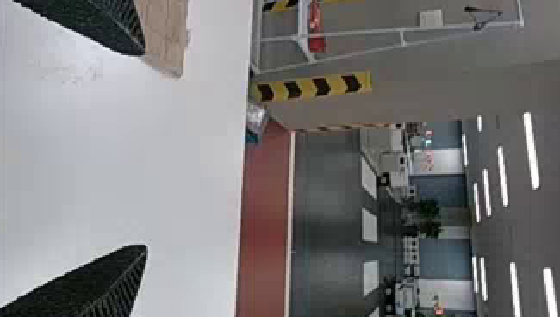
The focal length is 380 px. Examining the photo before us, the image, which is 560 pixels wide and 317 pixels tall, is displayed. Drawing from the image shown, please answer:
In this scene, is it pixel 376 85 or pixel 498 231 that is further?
pixel 498 231

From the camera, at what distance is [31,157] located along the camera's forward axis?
283 millimetres

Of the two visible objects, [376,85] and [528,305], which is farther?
[528,305]

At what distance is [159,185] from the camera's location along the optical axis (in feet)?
1.353

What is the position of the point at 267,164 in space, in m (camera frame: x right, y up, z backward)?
(-0.088, -0.044, -2.833)

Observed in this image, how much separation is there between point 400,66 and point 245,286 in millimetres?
1658

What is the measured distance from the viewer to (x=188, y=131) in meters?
0.466

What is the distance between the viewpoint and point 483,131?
366.18 inches

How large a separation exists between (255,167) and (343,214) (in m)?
2.821

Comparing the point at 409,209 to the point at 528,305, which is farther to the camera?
the point at 409,209

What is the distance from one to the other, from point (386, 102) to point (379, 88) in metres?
0.225

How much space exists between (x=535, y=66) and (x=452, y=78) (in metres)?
0.411

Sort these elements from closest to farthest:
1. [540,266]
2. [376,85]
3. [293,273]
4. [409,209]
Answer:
1. [376,85]
2. [293,273]
3. [540,266]
4. [409,209]

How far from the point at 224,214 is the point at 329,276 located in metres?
4.060

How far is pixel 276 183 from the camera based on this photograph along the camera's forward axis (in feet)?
9.812

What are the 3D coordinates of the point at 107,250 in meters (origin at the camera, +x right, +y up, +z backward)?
(-0.155, -0.083, -0.345)

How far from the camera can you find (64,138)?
0.309 meters

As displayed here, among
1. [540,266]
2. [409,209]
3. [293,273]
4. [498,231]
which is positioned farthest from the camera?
[409,209]

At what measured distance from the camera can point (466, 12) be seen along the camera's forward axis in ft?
6.873

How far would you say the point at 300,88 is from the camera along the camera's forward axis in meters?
2.391

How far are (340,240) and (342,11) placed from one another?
10.483ft

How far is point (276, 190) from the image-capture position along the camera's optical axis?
9.789 ft

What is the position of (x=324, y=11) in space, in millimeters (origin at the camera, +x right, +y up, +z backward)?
(300, 987, -2463)
